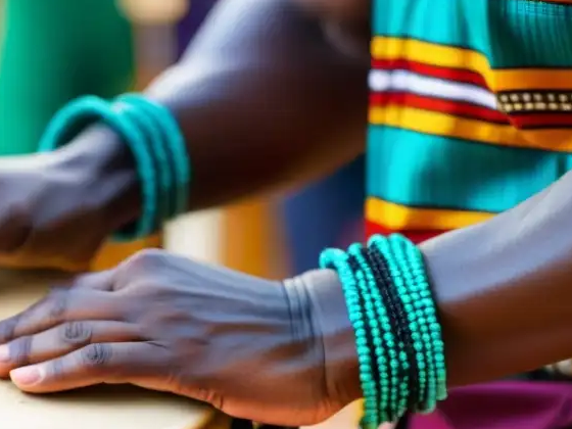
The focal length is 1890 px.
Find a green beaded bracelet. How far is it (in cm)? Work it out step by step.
Pixel: (382, 333)
Edges: (374, 237), (408, 411)
Size in the image = √((408 − 374)² + (411 − 237)²) = 177 px
True size ≈ 8.6 cm
Distance = focal length × true size / size in the image = 1890 × 8.6 / 177 = 91.8 cm
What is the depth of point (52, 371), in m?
0.93
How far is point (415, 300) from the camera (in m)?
0.92
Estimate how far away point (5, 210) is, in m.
1.10
